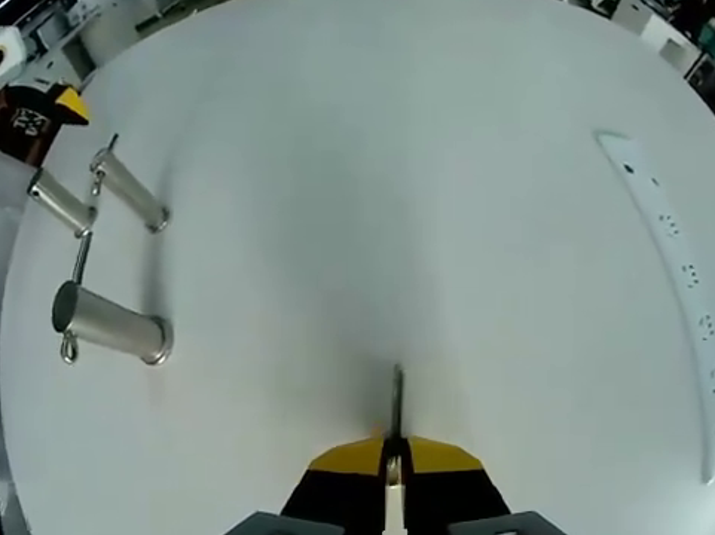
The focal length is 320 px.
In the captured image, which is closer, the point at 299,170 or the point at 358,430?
the point at 358,430

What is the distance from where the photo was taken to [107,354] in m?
0.133

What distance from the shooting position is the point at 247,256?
0.495 ft

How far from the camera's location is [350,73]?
0.210 metres

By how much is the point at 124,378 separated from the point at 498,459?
19.0cm

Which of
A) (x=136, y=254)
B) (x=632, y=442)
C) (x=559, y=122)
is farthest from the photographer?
(x=559, y=122)

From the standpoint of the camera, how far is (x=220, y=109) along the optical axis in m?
0.203

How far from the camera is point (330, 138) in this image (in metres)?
0.180

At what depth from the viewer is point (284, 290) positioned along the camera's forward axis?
143mm

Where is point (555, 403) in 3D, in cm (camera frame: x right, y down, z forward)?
(9.1, 6.1, 11.6)

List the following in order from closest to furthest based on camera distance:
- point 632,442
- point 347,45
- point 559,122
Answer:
point 632,442
point 559,122
point 347,45

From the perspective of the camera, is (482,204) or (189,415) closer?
(189,415)

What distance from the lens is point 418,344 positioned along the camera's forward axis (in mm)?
131

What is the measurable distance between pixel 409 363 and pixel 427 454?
4.5 cm

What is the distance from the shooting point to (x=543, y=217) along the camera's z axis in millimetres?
154

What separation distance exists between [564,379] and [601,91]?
0.303 meters

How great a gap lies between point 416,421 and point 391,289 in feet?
0.193

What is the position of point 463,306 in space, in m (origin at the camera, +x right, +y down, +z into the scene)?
(0.047, 0.017, 0.136)

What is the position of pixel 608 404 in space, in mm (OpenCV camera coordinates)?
(127, 67, 112)

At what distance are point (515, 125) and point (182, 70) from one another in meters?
0.312

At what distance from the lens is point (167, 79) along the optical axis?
240 mm

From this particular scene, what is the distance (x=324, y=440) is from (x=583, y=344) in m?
0.132
